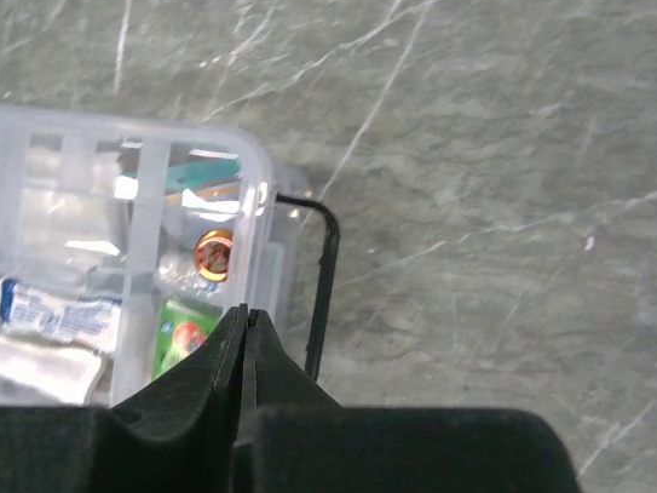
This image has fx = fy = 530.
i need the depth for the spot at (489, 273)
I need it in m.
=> Around 0.343 m
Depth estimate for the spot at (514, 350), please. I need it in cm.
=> Around 34.2 cm
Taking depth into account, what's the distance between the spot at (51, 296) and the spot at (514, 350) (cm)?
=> Around 27.6 cm
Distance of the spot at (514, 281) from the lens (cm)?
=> Around 34.1 cm
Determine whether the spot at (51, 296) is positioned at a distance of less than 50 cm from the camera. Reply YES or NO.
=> YES
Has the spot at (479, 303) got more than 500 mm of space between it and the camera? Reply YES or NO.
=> NO
